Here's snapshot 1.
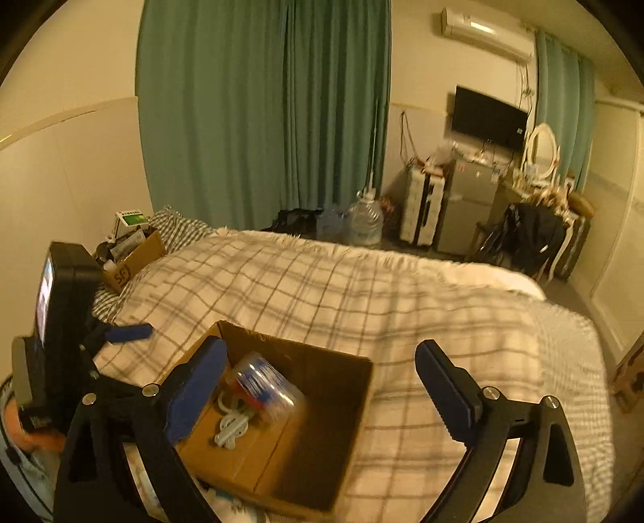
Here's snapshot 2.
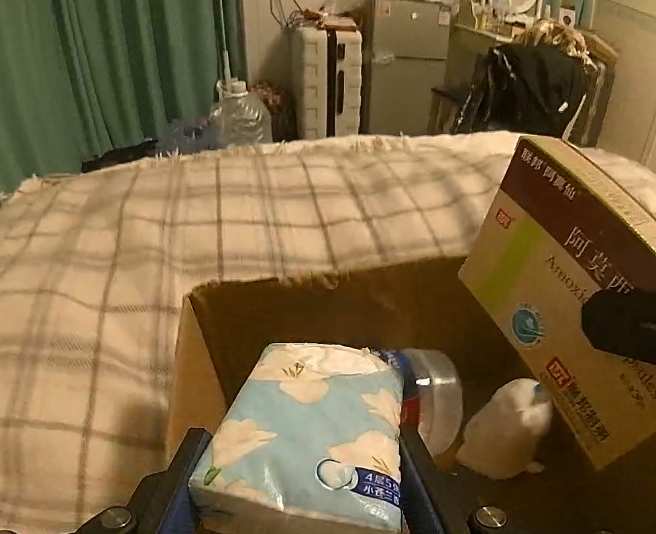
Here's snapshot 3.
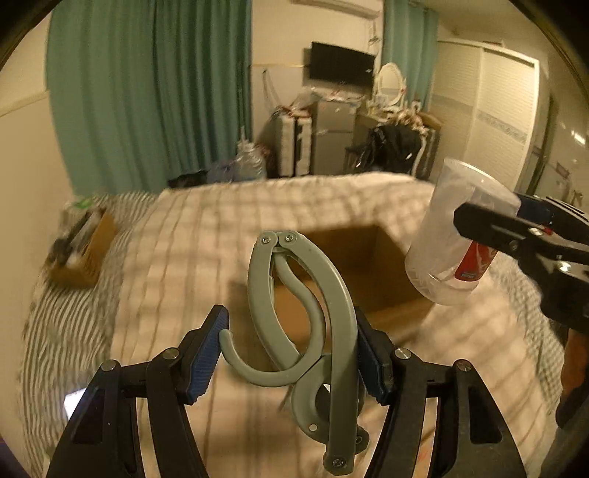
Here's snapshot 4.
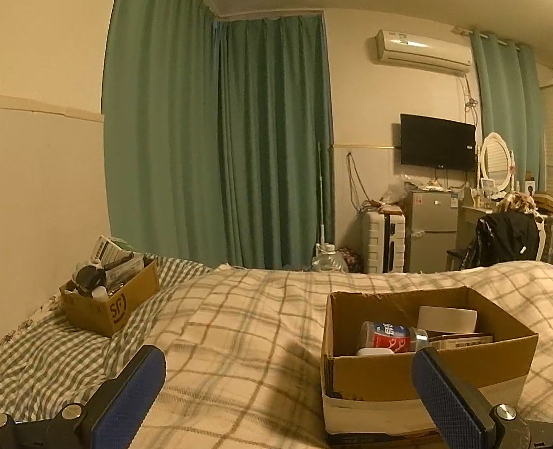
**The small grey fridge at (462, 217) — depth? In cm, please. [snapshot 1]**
about 168.2 centimetres

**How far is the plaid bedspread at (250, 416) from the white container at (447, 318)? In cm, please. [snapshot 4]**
about 24.9 centimetres

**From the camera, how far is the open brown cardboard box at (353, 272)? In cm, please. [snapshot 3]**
about 42.8 centimetres

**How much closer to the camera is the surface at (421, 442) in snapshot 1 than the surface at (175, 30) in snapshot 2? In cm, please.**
152.6 centimetres

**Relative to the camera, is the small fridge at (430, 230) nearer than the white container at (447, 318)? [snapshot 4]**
no

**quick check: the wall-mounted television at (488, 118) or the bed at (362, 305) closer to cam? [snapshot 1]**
the bed

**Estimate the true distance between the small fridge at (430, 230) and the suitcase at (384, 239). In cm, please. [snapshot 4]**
about 37.6 centimetres

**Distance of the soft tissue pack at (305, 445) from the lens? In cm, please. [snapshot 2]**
about 9.3 centimetres

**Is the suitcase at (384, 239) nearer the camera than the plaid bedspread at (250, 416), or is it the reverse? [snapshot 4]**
the plaid bedspread

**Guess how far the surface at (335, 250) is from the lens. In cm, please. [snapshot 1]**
about 71.5 centimetres

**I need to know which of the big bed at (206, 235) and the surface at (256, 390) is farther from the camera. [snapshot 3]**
the big bed at (206, 235)

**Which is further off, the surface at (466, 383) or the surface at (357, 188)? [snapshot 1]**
the surface at (357, 188)

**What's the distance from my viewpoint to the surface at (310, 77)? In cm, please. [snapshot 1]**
about 172.2 centimetres

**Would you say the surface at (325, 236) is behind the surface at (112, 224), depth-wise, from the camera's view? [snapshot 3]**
no

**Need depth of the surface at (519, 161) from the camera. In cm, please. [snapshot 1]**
about 153.1 centimetres

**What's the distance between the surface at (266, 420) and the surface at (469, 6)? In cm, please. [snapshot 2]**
about 239.9 centimetres

